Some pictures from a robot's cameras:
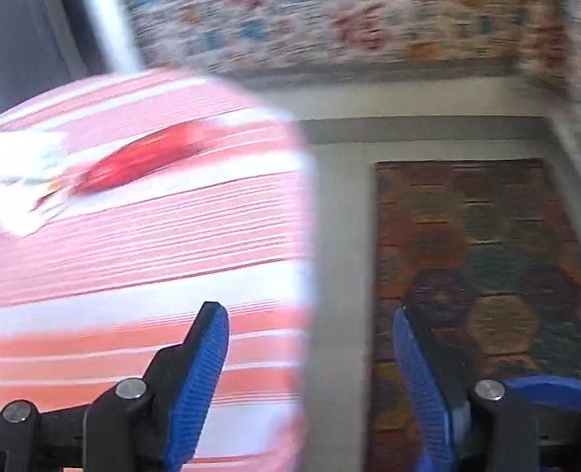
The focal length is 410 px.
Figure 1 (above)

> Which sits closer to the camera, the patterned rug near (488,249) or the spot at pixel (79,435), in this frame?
spot at pixel (79,435)
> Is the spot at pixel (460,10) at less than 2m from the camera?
Yes
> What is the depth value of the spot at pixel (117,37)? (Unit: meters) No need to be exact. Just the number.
0.83
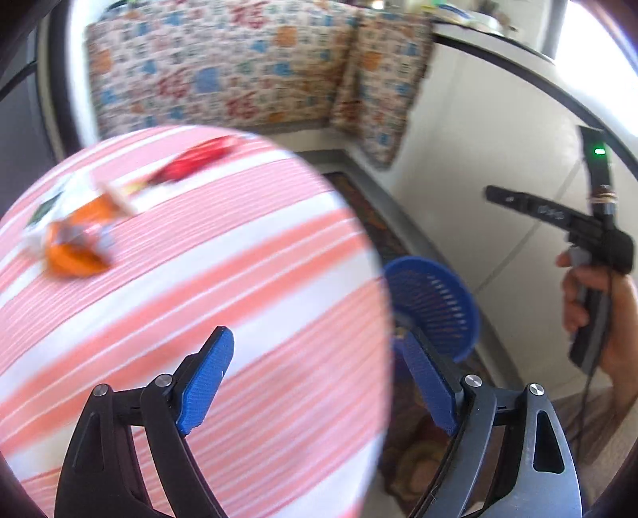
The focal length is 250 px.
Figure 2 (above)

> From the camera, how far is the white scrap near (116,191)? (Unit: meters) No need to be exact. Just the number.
0.22
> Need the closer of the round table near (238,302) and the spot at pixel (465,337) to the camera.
round table near (238,302)
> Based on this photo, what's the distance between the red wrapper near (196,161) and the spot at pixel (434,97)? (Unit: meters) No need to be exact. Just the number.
0.71
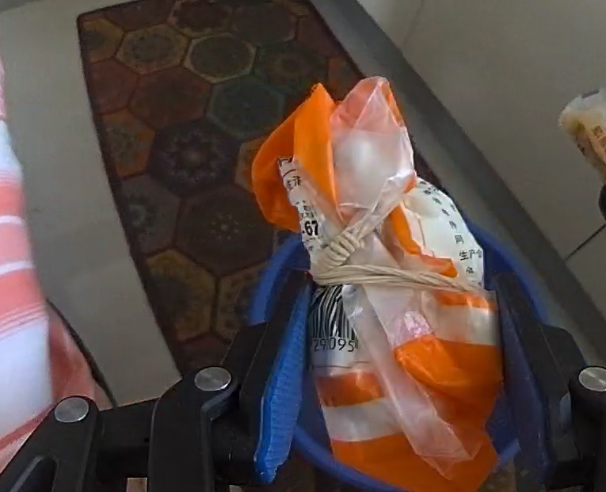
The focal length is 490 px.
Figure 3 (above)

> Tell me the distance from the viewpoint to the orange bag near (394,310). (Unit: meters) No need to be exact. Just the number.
0.10
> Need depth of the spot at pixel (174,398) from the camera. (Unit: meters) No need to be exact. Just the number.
0.08
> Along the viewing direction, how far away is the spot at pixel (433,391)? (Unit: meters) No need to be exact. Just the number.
0.10
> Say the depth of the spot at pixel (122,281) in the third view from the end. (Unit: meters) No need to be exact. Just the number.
0.25
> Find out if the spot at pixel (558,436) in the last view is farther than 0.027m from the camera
Yes
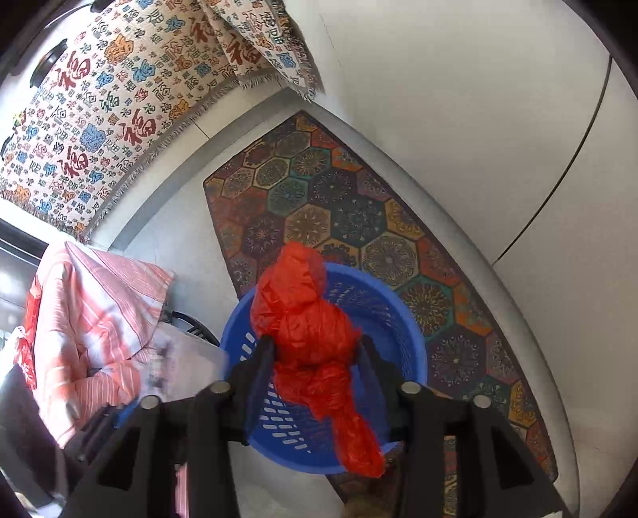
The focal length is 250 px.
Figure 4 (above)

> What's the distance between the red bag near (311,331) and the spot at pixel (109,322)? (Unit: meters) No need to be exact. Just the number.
0.43
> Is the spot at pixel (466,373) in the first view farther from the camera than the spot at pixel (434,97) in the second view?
No
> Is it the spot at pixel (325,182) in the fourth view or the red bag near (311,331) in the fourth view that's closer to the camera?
red bag near (311,331) in the fourth view
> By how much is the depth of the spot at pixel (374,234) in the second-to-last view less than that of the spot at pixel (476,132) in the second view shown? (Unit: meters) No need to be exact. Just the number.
0.38
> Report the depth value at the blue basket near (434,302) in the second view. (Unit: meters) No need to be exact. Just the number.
0.56
